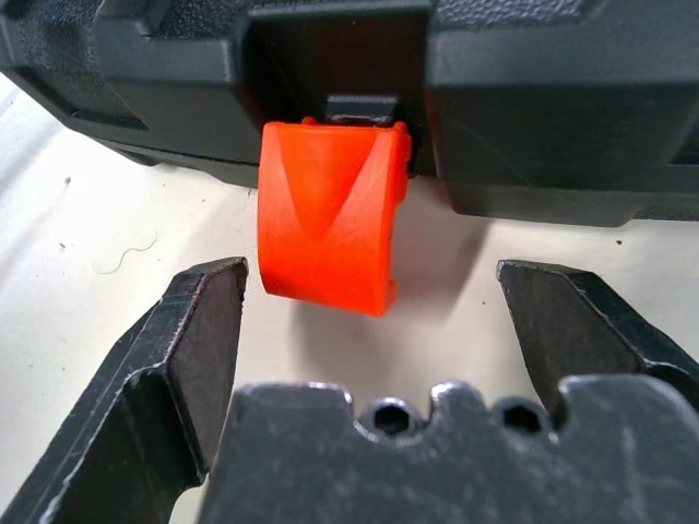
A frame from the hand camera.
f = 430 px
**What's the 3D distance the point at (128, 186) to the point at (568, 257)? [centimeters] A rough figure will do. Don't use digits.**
Fifteen centimetres.

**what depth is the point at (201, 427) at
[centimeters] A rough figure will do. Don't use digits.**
Seven centimetres.

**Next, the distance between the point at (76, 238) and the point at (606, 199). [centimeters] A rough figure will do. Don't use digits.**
Seventeen centimetres.

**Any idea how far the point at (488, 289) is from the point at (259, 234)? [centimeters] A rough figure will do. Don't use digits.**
Six centimetres.

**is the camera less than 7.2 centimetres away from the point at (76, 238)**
Nope.

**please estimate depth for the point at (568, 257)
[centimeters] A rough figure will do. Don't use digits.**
Ten centimetres.

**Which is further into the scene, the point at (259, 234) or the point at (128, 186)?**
The point at (128, 186).

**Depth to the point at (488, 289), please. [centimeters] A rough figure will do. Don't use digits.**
Eleven centimetres.

